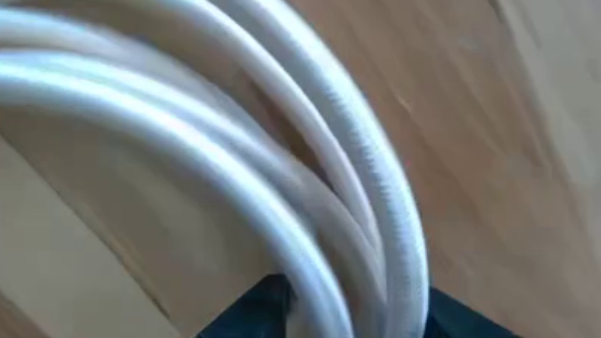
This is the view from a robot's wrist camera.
depth reading for the point at column 534, row 156 = 95 mm
measured depth of the point at column 445, row 135 = 95 mm
sensor-to-point at column 571, row 147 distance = 94 mm
lens-to-point at column 233, row 15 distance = 83 mm
distance between the point at column 445, row 135 and the point at column 233, row 15 = 45 mm
